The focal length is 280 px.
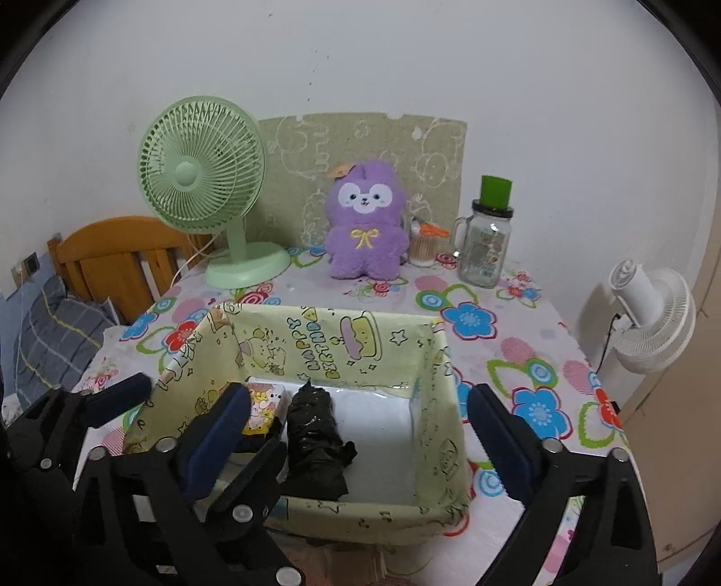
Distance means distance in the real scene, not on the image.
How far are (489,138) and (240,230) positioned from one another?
0.507m

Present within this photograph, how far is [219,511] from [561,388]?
0.347 m

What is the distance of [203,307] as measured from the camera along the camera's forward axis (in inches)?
15.70

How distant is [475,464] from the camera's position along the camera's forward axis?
0.653ft

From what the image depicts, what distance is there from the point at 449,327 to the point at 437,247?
200 millimetres

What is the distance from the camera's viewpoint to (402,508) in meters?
0.099

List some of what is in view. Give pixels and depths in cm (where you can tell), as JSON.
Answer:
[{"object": "purple plush", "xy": [366, 225], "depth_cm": 43.1}, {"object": "white fan", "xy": [648, 315]}, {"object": "yellow-green paper box", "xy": [315, 328], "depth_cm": 22.5}, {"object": "cartoon-print soft pack", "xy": [262, 403], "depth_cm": 22.0}, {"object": "swab holder", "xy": [424, 248], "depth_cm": 48.6}]

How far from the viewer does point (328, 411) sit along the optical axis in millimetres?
217

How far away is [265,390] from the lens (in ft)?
0.753

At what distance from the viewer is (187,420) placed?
0.547ft

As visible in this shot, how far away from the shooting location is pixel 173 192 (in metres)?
0.305

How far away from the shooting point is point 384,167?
0.464m

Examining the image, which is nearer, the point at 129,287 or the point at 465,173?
the point at 465,173

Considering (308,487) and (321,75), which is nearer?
(308,487)

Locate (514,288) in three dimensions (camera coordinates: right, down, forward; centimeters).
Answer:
(28.4, -3.7, 44.6)

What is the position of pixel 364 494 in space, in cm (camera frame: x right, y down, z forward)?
(0.5, 14.2, 17.9)

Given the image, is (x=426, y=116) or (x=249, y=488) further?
(x=426, y=116)

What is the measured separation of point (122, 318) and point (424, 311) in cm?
99.3
